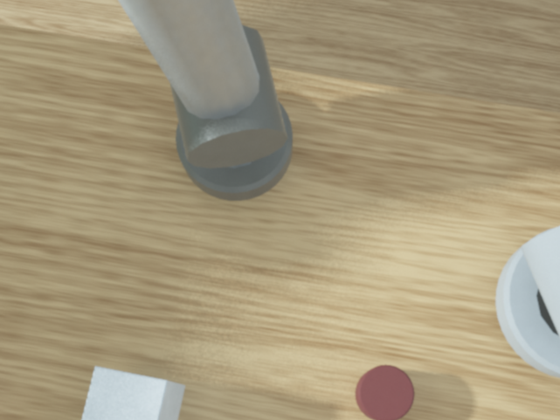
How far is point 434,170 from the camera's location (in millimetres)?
732

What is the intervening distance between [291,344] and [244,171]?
0.500 feet

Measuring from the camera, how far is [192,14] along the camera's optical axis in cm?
43.5

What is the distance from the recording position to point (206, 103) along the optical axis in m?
0.553

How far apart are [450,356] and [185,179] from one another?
0.278 m

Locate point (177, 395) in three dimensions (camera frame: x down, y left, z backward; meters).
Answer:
(0.149, 0.082, -0.659)

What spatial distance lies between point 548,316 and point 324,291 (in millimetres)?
186

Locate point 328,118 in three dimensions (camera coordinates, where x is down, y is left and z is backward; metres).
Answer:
(-0.083, -0.044, -0.747)

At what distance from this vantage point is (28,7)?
56.98 inches

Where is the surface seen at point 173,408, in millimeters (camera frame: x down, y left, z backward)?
(156, 84, -648)

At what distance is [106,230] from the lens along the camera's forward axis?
72.5 centimetres

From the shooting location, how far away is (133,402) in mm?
592

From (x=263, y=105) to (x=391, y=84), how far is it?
0.842 m

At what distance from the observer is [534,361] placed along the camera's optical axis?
0.667 meters

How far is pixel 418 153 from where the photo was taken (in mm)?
737

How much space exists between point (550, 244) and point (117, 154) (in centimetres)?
38.2

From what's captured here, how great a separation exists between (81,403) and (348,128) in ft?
1.089

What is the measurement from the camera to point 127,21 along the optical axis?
56.59 inches
